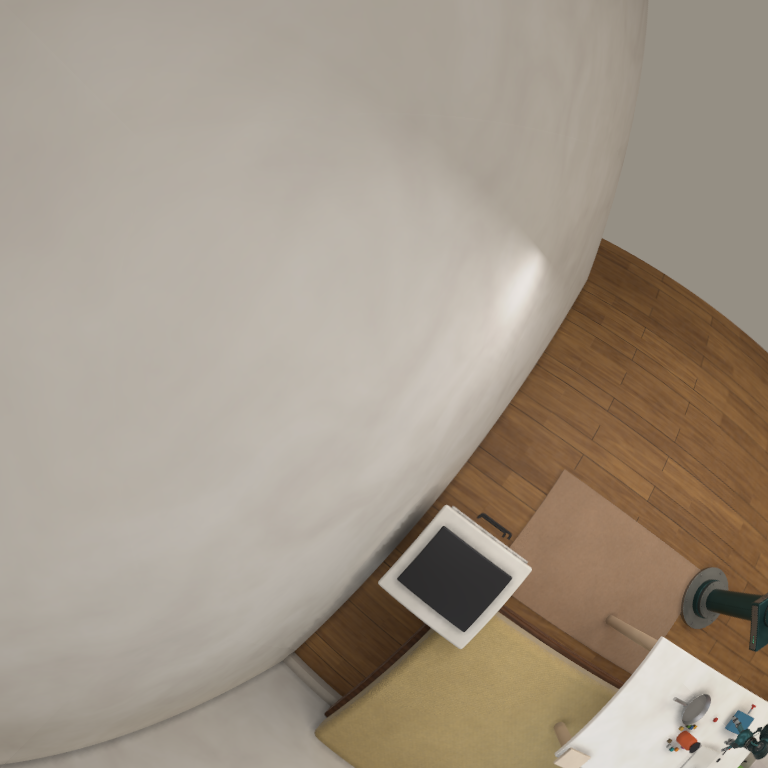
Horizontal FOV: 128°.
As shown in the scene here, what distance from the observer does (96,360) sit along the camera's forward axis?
202mm

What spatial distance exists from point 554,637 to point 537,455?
130.5 centimetres

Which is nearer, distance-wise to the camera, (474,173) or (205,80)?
(205,80)

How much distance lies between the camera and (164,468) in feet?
1.034

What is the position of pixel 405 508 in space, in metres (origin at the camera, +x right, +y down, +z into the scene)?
(0.099, 0.575, 1.522)

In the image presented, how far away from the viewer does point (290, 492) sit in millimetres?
571

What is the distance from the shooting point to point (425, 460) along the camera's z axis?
1243 mm

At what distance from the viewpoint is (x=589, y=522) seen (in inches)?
75.02

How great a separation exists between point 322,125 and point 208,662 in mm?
1362

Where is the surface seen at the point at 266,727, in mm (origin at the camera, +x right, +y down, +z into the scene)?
(-669, 1955, 1179)

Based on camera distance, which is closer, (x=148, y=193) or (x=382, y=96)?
(x=148, y=193)

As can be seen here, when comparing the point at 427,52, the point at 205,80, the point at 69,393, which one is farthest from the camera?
the point at 427,52

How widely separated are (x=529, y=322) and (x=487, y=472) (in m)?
1.222

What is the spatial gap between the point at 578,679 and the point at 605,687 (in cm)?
22.6

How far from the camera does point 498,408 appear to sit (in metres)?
2.057

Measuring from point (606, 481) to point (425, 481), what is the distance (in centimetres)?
146.7

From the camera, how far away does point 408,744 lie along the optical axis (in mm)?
1202

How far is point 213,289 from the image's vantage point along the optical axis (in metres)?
0.261

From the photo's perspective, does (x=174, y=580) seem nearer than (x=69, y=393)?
No

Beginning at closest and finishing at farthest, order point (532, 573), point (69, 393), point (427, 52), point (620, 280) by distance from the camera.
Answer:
point (69, 393) → point (427, 52) → point (532, 573) → point (620, 280)

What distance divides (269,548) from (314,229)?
0.614 m

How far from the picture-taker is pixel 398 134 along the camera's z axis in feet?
0.997

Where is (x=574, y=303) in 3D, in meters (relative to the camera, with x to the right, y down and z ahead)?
(1.615, -0.682, 2.565)
